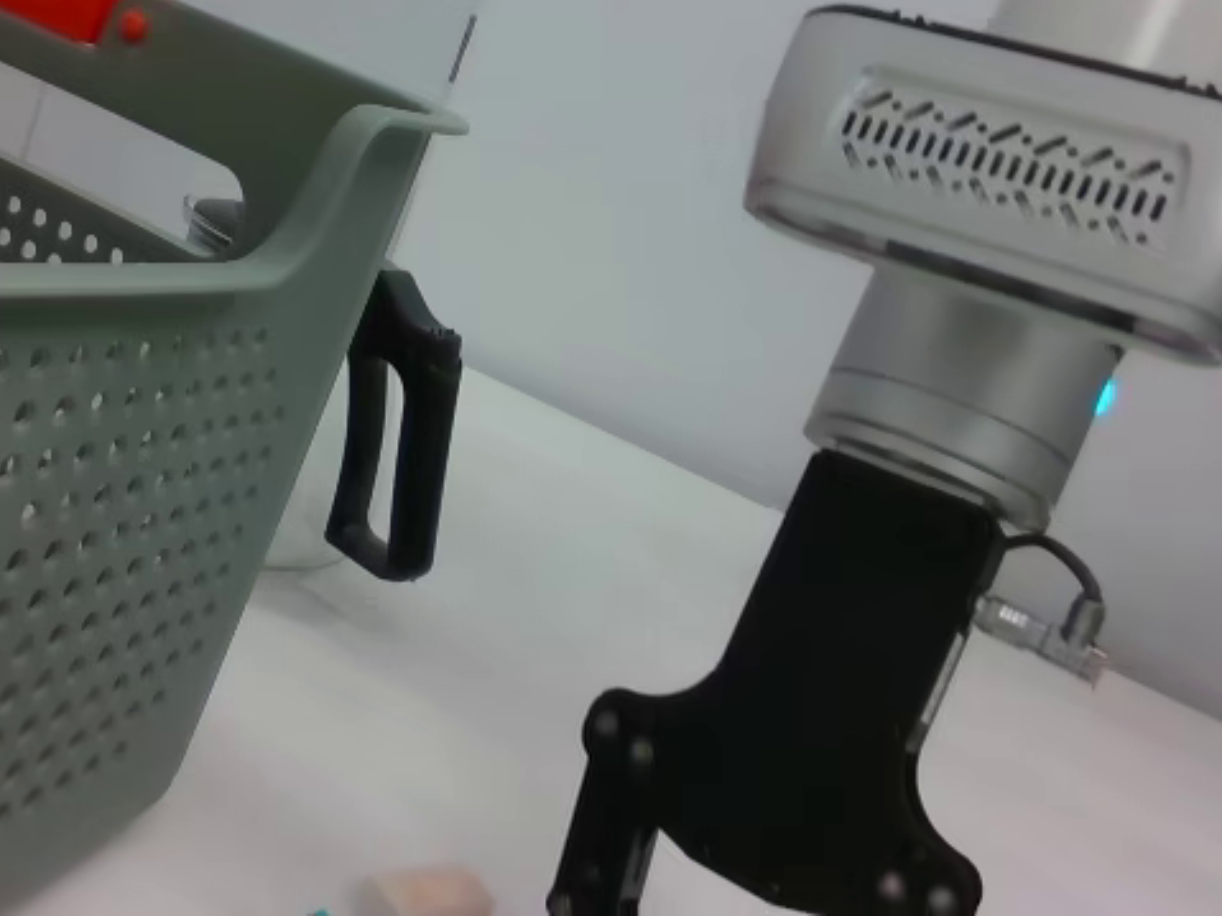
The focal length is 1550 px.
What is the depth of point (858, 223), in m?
0.299
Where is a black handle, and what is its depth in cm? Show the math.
Location: (401, 340)
Edge pixels: (375, 573), (416, 288)
Size in pixels = sqrt((416 - 375)**2 + (573 - 288)**2) = 288 px
Real size ~ 10.4 cm
Depth = focal length * real size / size in pixels = 1550 * 10.4 / 288 = 56.0 cm
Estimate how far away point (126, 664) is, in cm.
34.0
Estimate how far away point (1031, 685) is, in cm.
76.2
